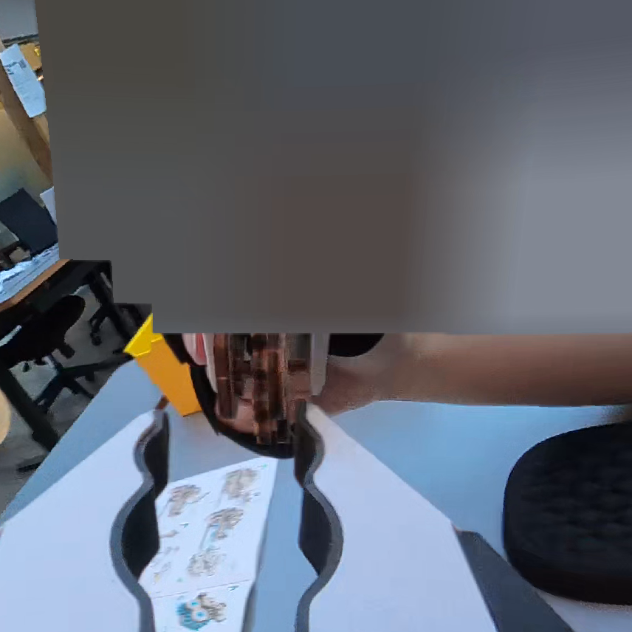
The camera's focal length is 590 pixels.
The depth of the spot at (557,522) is thirty-three centimetres.
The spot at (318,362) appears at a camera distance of eighteen centimetres.
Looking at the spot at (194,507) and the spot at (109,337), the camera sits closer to the spot at (194,507).
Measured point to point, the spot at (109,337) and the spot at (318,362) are four hundred twenty-seven centimetres apart.
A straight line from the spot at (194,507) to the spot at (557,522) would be thirty centimetres long.
